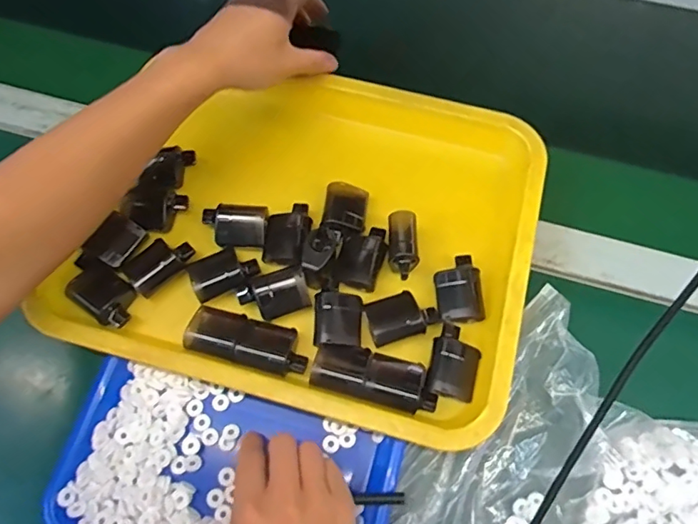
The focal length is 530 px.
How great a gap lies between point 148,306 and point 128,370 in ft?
0.179

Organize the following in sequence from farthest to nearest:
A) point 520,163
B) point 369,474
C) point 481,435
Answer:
point 520,163
point 369,474
point 481,435

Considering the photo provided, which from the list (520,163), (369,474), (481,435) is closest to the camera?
(481,435)

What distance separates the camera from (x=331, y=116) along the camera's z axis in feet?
1.599

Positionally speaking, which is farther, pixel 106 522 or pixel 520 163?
pixel 520 163

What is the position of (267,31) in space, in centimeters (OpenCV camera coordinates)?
(-6.6, -18.7, 42.7)

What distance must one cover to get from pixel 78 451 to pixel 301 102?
1.141 feet

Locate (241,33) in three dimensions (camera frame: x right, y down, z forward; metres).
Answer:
(-0.086, -0.182, 0.420)

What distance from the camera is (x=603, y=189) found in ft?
1.944

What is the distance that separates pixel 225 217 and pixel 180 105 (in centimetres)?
9.7

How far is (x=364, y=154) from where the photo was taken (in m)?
0.482

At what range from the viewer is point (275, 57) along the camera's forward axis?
43.6cm

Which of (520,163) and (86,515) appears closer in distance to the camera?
(86,515)

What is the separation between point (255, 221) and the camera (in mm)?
448

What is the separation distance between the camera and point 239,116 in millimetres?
495

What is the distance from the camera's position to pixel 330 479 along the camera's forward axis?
368 millimetres

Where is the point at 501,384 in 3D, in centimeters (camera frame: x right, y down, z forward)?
(11.1, 8.9, 38.2)

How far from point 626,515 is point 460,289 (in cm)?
21.1

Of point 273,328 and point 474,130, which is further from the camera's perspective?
point 474,130

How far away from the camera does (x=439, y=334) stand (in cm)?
41.8

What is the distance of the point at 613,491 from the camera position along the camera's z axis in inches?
16.09

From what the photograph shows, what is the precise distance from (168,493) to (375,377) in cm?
18.2

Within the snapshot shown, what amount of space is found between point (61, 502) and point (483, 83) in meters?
0.630
